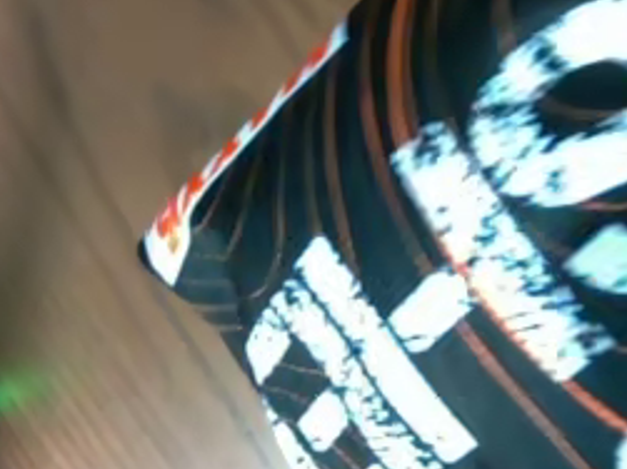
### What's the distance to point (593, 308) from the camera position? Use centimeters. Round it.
13 cm

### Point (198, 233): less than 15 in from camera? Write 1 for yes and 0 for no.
1

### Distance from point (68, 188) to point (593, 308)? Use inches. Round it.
7 in

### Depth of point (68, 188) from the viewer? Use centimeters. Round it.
26 cm

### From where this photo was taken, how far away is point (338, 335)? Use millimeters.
160 mm

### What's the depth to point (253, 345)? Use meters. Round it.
0.18 m

